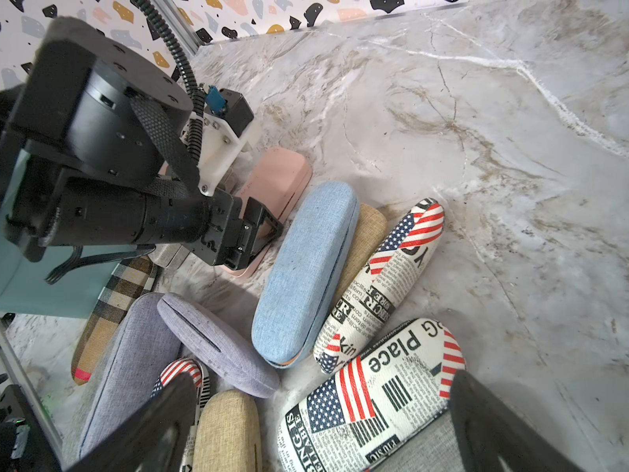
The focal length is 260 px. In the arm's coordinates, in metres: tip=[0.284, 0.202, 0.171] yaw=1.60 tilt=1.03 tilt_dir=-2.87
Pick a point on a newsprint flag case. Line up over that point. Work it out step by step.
Newsprint flag case: pixel (372, 400)
Going straight down, the gripper lands at: (385, 391)
Gap right in the image ≈ -0.011 m
Gap up in the image ≈ -0.005 m
Image right, in the arm's axes = (cos(yaw), sin(yaw)) = (cos(1.60), sin(1.60)) = (-0.029, 1.000)
Image up, in the arm's axes = (-sin(yaw), cos(yaw)) = (-1.000, -0.029)
Move = gap right · image right + gap up · image up = -0.011 · (-0.029, 1.000) + (-0.005) · (-1.000, -0.029) = (0.005, -0.011) m
Goal = tip + move = (0.284, 0.202) + (0.005, -0.011) = (0.289, 0.191) m
Length of the move = √(0.005² + (-0.011)²) = 0.012 m
Already lined up (within 0.02 m)? 0.012 < 0.02, so yes
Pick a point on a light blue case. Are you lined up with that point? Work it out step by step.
Light blue case: pixel (305, 274)
Going straight down, the gripper lands at: (385, 391)
Gap right in the image ≈ -0.050 m
Gap up in the image ≈ 0.077 m
Image right, in the arm's axes = (cos(yaw), sin(yaw)) = (cos(1.60), sin(1.60)) = (-0.029, 1.000)
Image up, in the arm's axes = (-sin(yaw), cos(yaw)) = (-1.000, -0.029)
Move = gap right · image right + gap up · image up = -0.050 · (-0.029, 1.000) + 0.077 · (-1.000, -0.029) = (-0.076, -0.052) m
Goal = tip + move = (0.284, 0.202) + (-0.076, -0.052) = (0.208, 0.150) m
Length of the move = √((-0.076)² + (-0.052)²) = 0.092 m
Lined up (within 0.02 m)? 0.092 ≥ 0.02, so no
